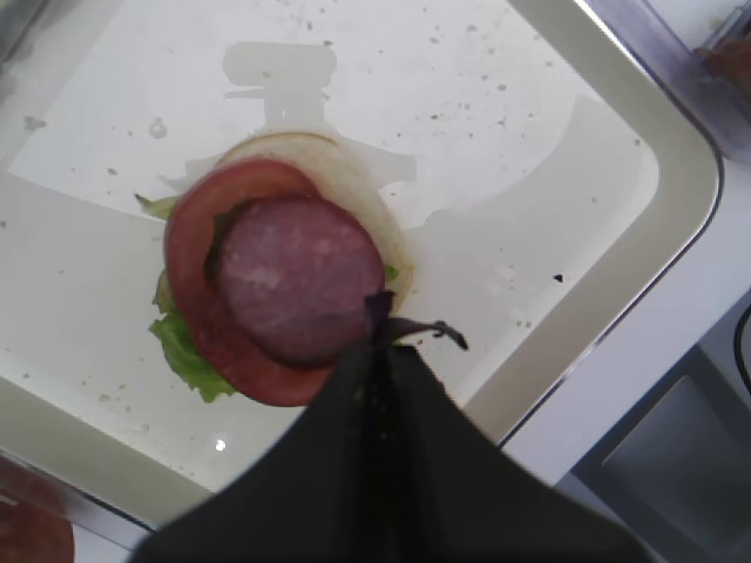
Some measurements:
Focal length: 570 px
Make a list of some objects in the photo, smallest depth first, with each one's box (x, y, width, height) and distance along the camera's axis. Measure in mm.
- pink ham slice: [217, 196, 168, 171]; 187 mm
- green lettuce leaf: [135, 194, 46, 27]; 195 mm
- green lettuce leaf: [153, 271, 24, 42]; 195 mm
- red tomato slice: [165, 158, 166, 248]; 196 mm
- green lettuce leaf: [149, 311, 87, 92]; 206 mm
- white bread bun: [217, 133, 197, 179]; 207 mm
- green lettuce leaf: [384, 264, 15, 19]; 211 mm
- white tray: [0, 0, 717, 523]; 236 mm

